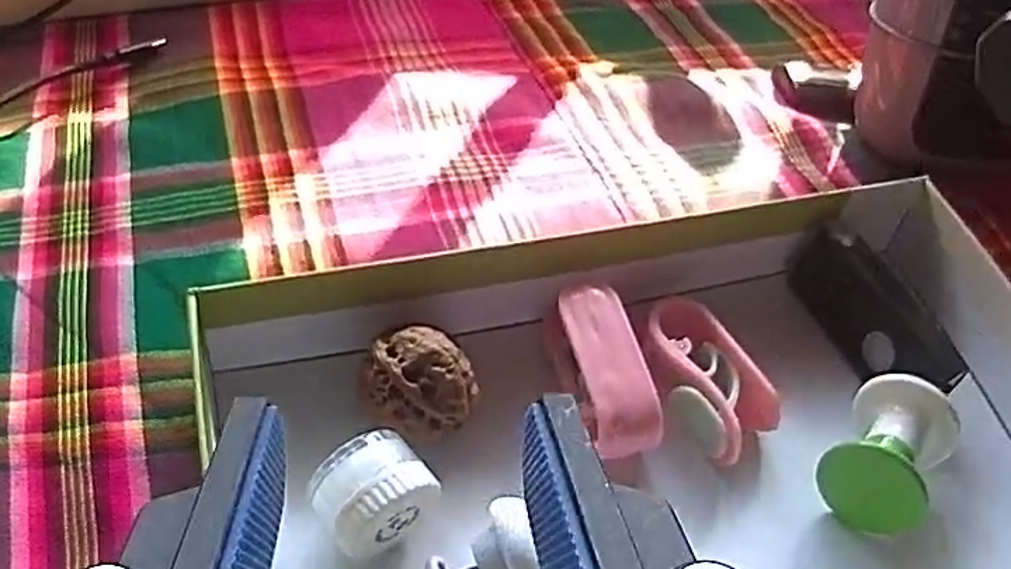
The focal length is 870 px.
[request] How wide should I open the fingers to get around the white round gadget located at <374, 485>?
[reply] roughly 2.6 centimeters
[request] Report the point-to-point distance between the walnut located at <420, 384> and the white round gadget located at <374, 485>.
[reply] Close to 3.1 centimeters.
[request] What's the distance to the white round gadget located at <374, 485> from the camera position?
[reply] About 18.3 centimeters from the camera.
